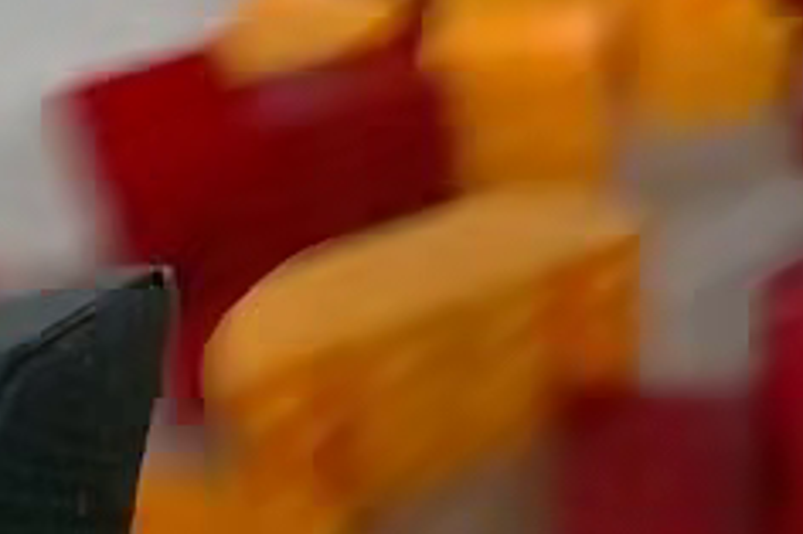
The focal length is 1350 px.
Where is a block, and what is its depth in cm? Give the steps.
Location: (399, 355)
Opposite edges: (227, 437), (638, 247)
Apparent span = √((638 − 227)² + (437 − 247)²) = 453 px
Actual span ≈ 6.3 cm
Distance = focal length × actual span ÷ apparent span = 1350 × 6.3 ÷ 453 = 18.8 cm
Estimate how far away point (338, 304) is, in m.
0.184
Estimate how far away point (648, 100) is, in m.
0.265
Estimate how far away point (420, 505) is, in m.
0.200
